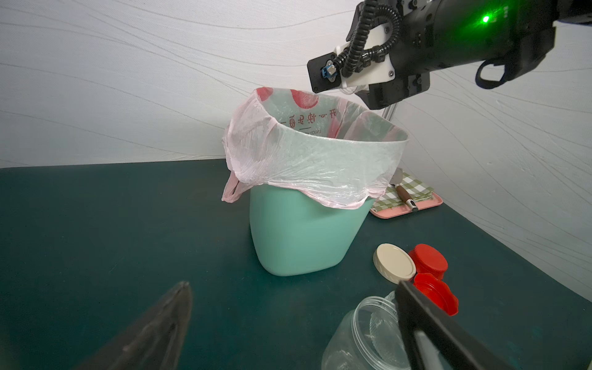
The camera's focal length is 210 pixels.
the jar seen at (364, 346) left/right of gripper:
Right.
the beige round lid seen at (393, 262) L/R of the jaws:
Right.
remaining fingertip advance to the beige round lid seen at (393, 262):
0.239 m.
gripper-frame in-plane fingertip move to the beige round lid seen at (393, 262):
Right by 0.204 m; down by 0.243 m.
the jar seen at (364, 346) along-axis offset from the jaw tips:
0.048 m.
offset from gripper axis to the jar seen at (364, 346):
Right by 0.070 m; down by 0.137 m.
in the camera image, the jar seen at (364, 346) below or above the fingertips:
Below.
